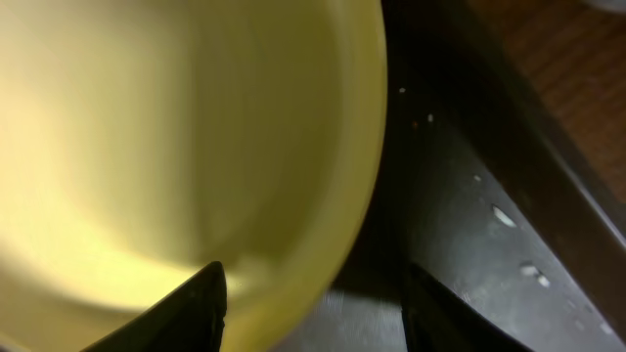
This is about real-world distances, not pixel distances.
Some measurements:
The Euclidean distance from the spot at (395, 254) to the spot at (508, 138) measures 5 centimetres.
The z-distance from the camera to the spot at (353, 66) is 8 centimetres.
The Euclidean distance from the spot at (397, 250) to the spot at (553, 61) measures 6 centimetres.
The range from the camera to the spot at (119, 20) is 10 centimetres.
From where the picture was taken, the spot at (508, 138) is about 8 centimetres away.
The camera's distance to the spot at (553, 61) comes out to 8 centimetres.
